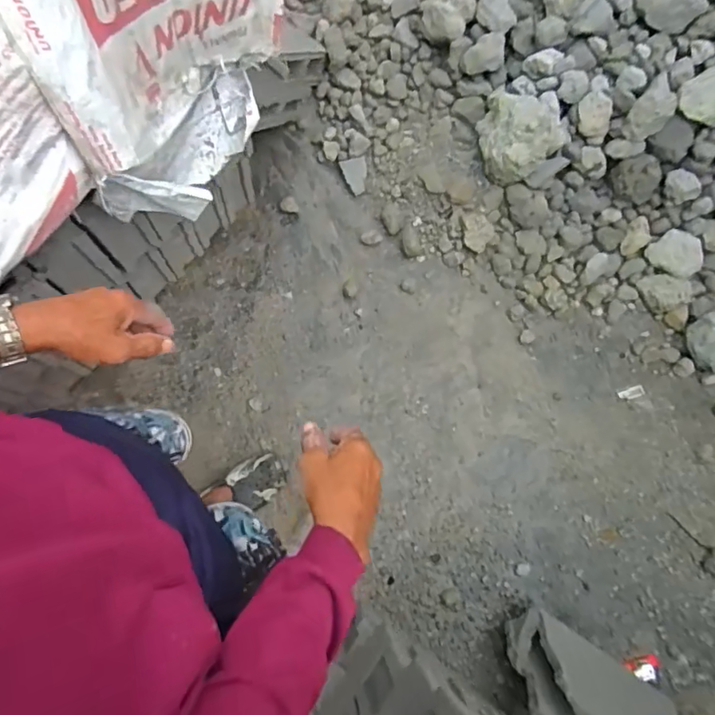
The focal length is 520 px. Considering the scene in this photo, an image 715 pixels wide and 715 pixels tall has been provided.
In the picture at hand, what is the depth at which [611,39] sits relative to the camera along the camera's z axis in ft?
4.638

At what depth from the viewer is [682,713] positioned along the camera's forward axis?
1280 millimetres

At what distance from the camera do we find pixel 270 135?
5.178ft

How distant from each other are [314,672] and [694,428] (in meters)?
1.387

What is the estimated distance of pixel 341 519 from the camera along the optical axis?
0.430 meters

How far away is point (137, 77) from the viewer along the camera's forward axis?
687 millimetres

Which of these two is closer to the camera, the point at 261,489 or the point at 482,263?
the point at 261,489

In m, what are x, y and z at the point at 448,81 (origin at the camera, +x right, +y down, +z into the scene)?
(0.260, -0.786, 1.509)

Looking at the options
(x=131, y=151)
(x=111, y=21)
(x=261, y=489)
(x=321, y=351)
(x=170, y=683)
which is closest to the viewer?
(x=170, y=683)

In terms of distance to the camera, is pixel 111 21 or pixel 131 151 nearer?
pixel 111 21

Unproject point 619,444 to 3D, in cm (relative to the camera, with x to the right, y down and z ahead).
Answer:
(68.5, 22.8, 136.9)

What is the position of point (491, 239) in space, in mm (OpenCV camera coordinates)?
(371, -327, 1464)

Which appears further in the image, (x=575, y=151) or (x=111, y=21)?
(x=575, y=151)

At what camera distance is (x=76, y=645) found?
0.250 metres

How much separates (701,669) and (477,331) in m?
0.986

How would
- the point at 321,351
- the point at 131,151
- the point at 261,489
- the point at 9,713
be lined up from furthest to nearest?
the point at 321,351 → the point at 261,489 → the point at 131,151 → the point at 9,713

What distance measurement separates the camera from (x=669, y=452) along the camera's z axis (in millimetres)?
1368

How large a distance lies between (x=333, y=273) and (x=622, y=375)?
2.740ft

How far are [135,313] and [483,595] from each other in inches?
44.34

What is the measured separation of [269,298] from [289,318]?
81 millimetres

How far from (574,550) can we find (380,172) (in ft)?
3.751

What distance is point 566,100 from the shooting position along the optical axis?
143.9cm

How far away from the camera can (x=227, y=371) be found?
4.497ft
